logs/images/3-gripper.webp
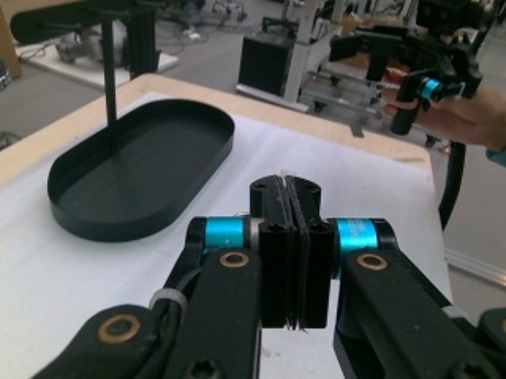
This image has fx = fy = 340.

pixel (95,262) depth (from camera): 325 millimetres
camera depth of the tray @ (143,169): 446 millimetres
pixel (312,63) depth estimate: 2343 millimetres
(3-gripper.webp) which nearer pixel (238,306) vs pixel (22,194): pixel (238,306)
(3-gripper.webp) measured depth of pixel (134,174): 435 millimetres
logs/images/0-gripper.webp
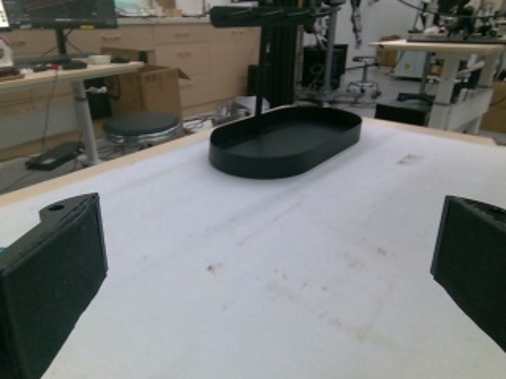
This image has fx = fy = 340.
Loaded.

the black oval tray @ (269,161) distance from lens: 420 millimetres
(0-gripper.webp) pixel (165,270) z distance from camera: 274 millimetres
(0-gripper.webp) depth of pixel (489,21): 2022 millimetres
